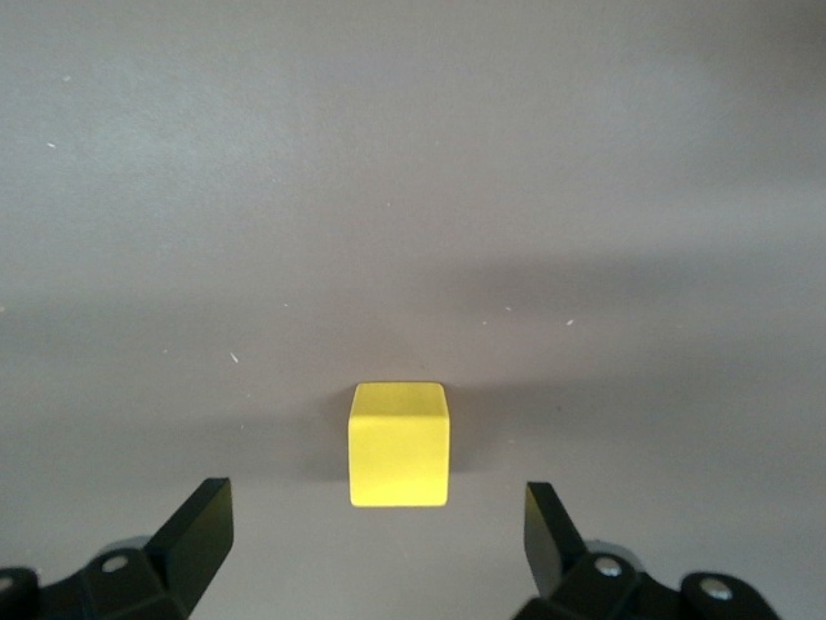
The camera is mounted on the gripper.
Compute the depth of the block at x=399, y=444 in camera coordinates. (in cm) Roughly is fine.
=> 25 centimeters
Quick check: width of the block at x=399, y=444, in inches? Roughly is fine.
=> 2 inches
